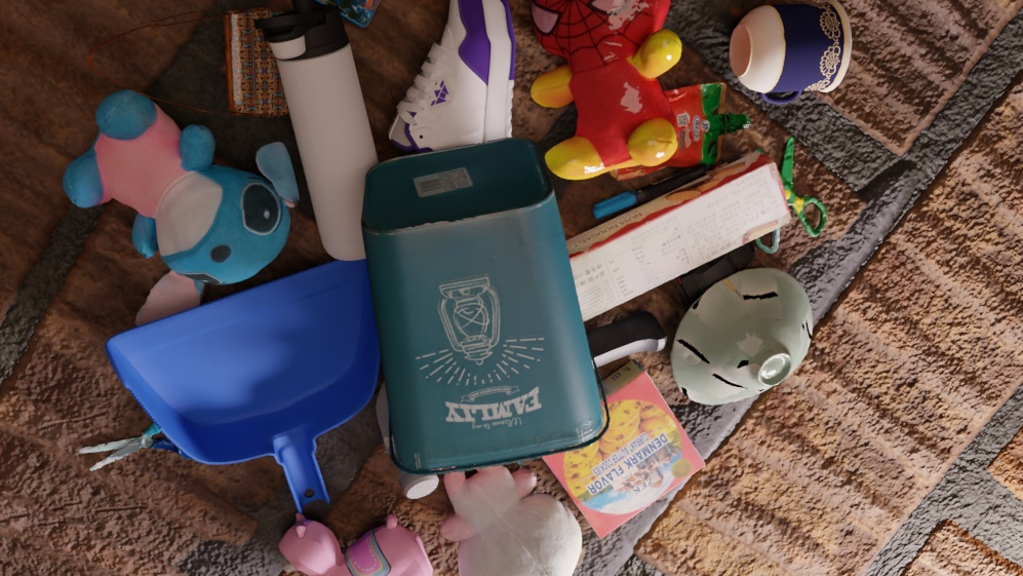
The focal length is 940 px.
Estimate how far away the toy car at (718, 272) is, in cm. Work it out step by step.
Edge pixels: (681, 293), (755, 244)
True size ~ 9.3 cm
Size in the image = sqrt((755 - 681)**2 + (293 - 244)**2) = 89 px
Distance = focal length * true size / size in the image = 940 * 9.3 / 89 = 98.2 cm
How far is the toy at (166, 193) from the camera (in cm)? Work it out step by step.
Edge pixels: (130, 90), (235, 283)
True size ~ 19.4 cm
Size in the image = sqrt((235 - 130)**2 + (283 - 90)**2) = 220 px
Distance = focal length * true size / size in the image = 940 * 19.4 / 220 = 82.9 cm
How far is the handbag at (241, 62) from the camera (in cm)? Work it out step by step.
Edge pixels: (89, 68), (273, 58)
True size ~ 15.2 cm
Size in the image = sqrt((273 - 89)**2 + (68 - 58)**2) = 184 px
Distance = focal length * true size / size in the image = 940 * 15.2 / 184 = 77.7 cm
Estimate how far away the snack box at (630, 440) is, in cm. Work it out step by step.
Edge pixels: (563, 488), (671, 409)
True size ~ 14.5 cm
Size in the image = sqrt((671 - 563)**2 + (488 - 409)**2) = 134 px
Distance = focal length * true size / size in the image = 940 * 14.5 / 134 = 101.7 cm
